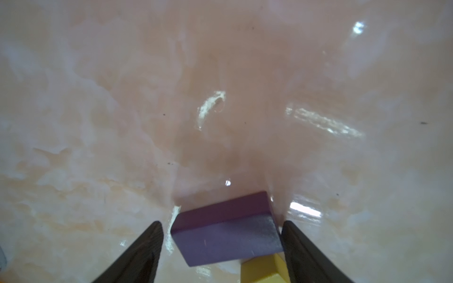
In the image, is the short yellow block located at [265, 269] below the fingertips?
Yes.
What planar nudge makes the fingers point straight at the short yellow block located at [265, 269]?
Right by 2.6 cm, then down by 2.6 cm.
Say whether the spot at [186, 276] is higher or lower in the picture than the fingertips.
Lower.
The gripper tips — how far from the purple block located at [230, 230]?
~0.9 cm.
